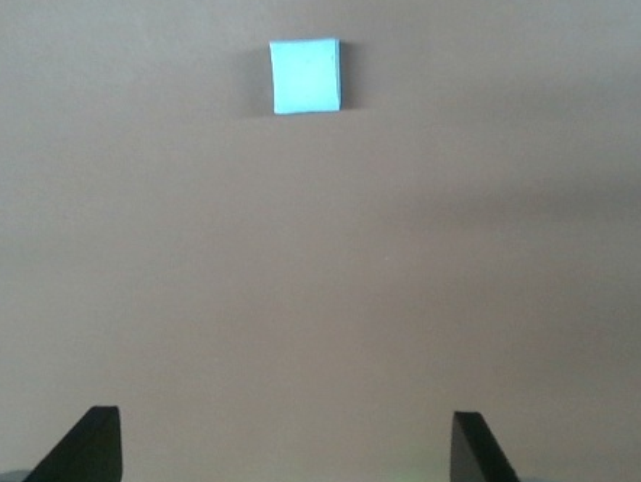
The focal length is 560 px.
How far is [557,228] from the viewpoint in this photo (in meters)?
0.578

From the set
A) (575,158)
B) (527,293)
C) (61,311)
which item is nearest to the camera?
(575,158)

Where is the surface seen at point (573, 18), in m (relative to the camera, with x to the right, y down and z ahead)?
(0.234, -0.206, 0.511)

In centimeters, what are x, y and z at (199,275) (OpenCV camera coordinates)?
(-13.3, 3.7, 62.0)

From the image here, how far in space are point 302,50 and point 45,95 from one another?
276mm

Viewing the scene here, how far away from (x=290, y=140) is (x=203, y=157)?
0.092m

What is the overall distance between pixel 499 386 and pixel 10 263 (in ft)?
1.872

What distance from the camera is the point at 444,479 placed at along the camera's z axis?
0.691 meters

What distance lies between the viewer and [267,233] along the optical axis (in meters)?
0.599

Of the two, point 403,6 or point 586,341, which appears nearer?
point 403,6

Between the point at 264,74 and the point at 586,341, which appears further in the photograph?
the point at 586,341

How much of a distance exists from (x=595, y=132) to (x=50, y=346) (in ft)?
2.104

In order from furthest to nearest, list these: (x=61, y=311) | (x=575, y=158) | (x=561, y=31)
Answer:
(x=61, y=311) > (x=575, y=158) > (x=561, y=31)

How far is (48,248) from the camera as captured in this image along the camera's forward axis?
24.44 inches

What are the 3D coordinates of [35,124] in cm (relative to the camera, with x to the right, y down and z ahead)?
(-29.4, -12.1, 57.6)

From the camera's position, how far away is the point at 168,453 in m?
0.702

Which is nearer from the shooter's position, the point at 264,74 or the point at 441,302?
the point at 264,74

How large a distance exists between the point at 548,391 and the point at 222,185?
1.419 feet

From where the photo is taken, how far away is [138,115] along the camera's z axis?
566mm

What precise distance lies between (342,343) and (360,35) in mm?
328

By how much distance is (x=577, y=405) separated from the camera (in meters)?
0.645

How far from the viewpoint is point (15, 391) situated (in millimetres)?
686

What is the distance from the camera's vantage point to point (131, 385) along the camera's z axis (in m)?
0.672
